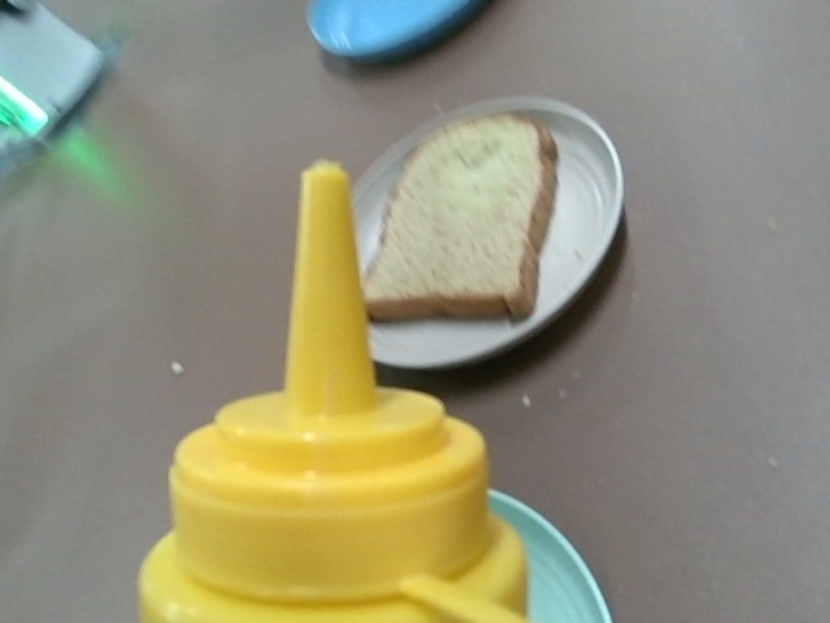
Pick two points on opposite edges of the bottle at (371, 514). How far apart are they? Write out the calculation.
Actual size ~ 3.9 cm
Edge pixels: (172, 516), (491, 513)
Size in the image = sqrt((491 - 172)**2 + (516 - 513)**2) = 319 px
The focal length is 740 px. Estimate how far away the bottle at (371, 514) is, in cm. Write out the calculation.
Depth = focal length * actual size / size in the image = 740 * 3.9 / 319 = 9.0 cm
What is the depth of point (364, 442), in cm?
8.4
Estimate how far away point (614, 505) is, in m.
0.35
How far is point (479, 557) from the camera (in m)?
0.09
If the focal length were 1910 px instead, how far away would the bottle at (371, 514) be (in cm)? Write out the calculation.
Depth = focal length * actual size / size in the image = 1910 * 3.9 / 319 = 23.4 cm
